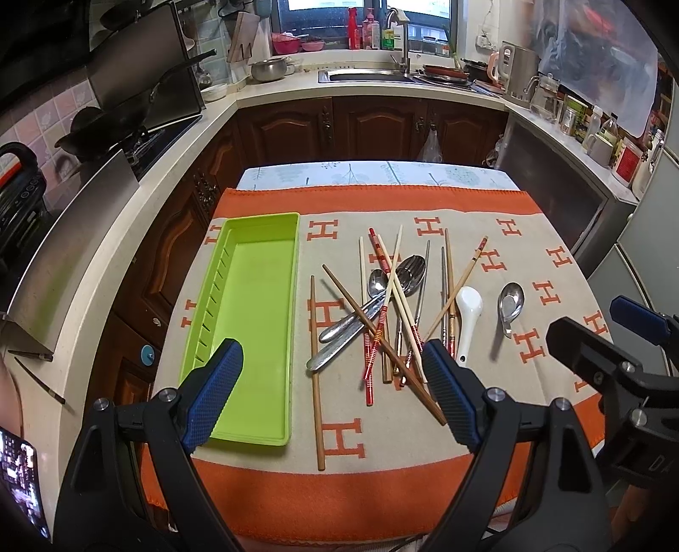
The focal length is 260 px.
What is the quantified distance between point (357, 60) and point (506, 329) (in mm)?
1407

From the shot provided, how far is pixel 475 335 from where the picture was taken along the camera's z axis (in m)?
0.283

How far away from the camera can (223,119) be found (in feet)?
2.146

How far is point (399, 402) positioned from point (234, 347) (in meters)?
0.207

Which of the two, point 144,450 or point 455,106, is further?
point 455,106

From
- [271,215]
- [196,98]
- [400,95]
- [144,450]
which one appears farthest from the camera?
[400,95]

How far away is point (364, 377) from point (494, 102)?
111.9cm

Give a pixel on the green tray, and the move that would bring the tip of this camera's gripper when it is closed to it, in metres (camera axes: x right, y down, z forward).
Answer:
(250, 322), offset (-0.103, 0.033, 0.179)

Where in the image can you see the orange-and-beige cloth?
[424,488]

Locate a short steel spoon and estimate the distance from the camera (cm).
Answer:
(509, 305), 30.3 cm

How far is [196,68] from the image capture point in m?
0.723

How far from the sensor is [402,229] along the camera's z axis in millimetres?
401

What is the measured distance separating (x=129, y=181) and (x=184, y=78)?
19.72 inches

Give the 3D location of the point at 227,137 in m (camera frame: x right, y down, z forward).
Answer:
(-0.355, -0.436, 0.748)

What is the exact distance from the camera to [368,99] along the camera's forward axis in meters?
0.795

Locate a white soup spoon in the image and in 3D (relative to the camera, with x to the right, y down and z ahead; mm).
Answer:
(467,316), at (163, 60, 286)

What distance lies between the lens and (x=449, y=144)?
0.929m

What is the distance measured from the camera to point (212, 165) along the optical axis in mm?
651

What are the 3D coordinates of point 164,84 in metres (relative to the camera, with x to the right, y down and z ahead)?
(-0.539, -0.585, 0.546)

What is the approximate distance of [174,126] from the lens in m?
0.622

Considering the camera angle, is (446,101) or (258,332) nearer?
(258,332)
